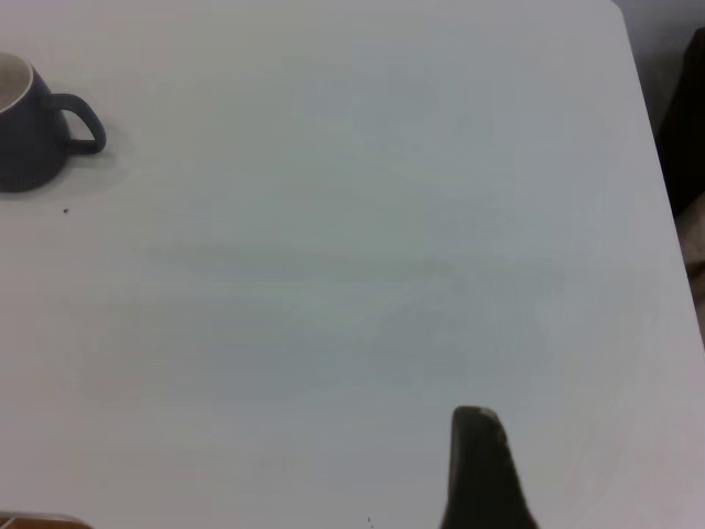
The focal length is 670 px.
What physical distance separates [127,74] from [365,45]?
0.225 meters

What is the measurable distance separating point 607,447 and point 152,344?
0.329 metres

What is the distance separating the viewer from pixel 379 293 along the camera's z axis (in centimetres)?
51.7

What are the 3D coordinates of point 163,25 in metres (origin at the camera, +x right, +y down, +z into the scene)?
(-0.178, -0.238, 0.658)

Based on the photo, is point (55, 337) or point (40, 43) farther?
point (40, 43)

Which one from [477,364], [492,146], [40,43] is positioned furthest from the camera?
[40,43]

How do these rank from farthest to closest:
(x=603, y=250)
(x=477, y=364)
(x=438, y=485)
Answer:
(x=603, y=250), (x=477, y=364), (x=438, y=485)

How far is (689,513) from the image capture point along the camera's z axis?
0.441 metres

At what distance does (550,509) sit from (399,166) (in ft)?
0.965

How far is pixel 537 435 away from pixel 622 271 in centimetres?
15.6

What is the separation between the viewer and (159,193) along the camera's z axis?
561mm

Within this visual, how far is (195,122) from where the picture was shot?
59.9 cm

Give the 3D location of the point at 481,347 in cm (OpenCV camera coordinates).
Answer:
(10.0, 5.7, 49.6)

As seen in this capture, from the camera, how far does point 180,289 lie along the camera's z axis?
51.7 cm

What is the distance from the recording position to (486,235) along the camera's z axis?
1.785 feet

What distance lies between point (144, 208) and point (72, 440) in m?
0.192

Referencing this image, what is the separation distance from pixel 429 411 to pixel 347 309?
0.098 metres

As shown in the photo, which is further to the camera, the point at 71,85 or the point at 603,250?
the point at 71,85

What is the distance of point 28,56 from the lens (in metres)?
0.636

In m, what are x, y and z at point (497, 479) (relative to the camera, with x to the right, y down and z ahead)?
(0.022, 0.031, 0.099)

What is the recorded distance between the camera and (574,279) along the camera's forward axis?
0.525m

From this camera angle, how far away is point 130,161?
0.577m

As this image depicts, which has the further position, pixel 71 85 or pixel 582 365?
pixel 71 85
